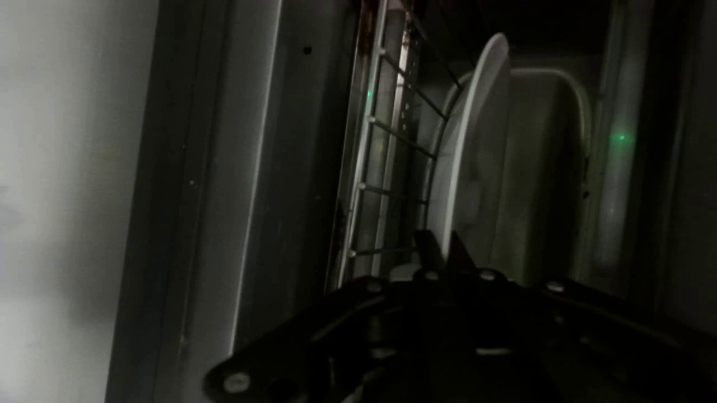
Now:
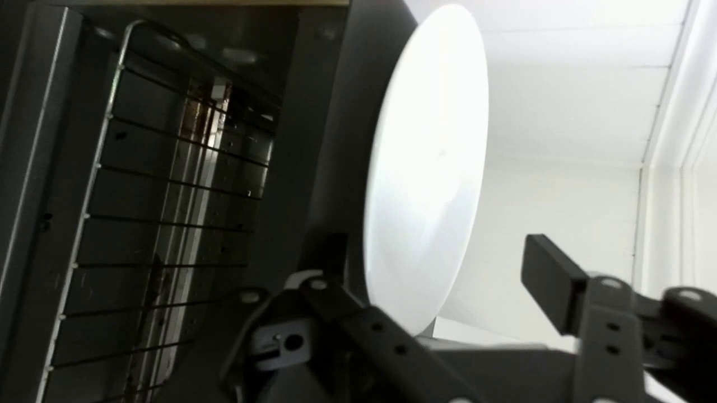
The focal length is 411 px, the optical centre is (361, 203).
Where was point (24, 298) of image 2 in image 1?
[262, 245]
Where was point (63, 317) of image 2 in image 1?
[350, 258]
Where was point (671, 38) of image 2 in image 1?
out of view
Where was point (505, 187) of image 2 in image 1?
hidden
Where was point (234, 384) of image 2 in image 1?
on the gripper
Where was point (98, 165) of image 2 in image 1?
[382, 57]
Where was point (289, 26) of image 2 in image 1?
out of view
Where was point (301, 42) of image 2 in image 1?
out of view
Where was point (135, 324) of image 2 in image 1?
[323, 284]
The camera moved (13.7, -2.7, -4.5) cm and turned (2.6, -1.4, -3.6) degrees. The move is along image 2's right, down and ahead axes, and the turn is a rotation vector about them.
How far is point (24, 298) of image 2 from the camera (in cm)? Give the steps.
In image 1: (262, 245)
Lens distortion: small
Corrected for the turn = (262, 245) rotated by (-2.6, 1.4, 3.6) degrees = (269, 258)
Shift in x = 269 − 24 = 245 px
Pixels from centre = 269 − 361 = -92 px
Depth = (focal length × move right − pixels from centre × move ahead) / shift = (411 × 13.7 − (-92) × (-4.5)) / 245 = (5630.7 − 414) / 245 = 5216.7 / 245 = 21.3 cm
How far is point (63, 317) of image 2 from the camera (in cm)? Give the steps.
In image 1: (350, 258)
Lens distortion: small
Corrected for the turn = (350, 258) rotated by (-2.6, 1.4, 3.6) degrees = (356, 277)
Shift in x = 356 − 63 = 293 px
Pixels from centre = 356 − 361 = -5 px
Depth = (focal length × move right − pixels from centre × move ahead) / shift = (411 × 13.7 − (-5) × (-4.5)) / 293 = (5630.7 − 22.5) / 293 = 5608.2 / 293 = 19.1 cm
